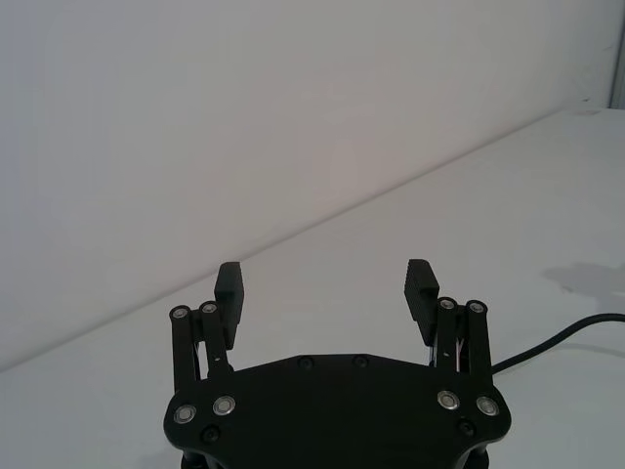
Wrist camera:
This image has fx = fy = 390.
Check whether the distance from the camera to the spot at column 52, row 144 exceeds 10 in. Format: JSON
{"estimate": true}
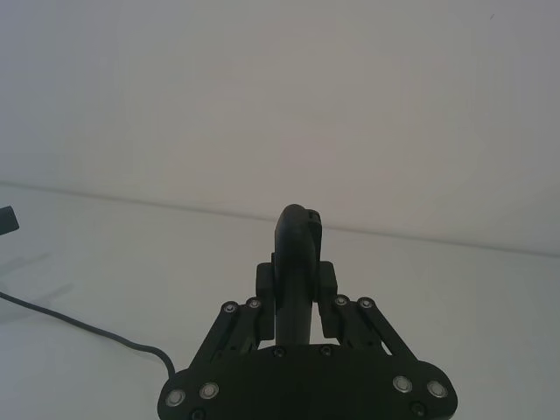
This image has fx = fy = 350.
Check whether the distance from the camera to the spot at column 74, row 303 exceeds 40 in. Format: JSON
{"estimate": false}
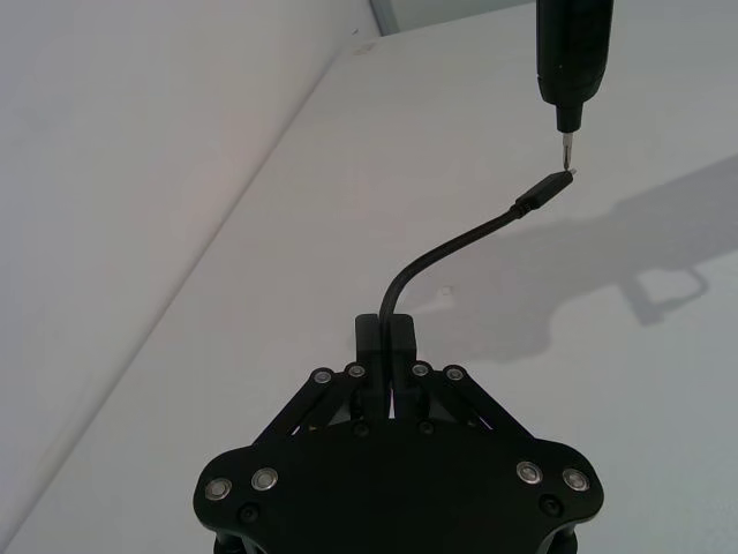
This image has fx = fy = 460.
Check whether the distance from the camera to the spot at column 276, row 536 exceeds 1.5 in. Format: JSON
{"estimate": true}
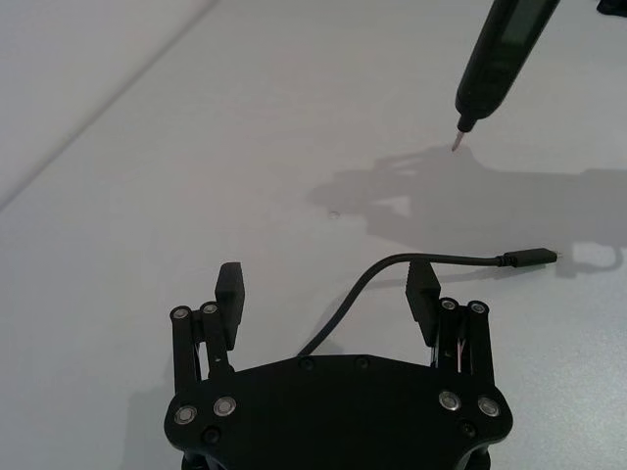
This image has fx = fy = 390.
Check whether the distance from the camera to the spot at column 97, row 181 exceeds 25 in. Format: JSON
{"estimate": false}
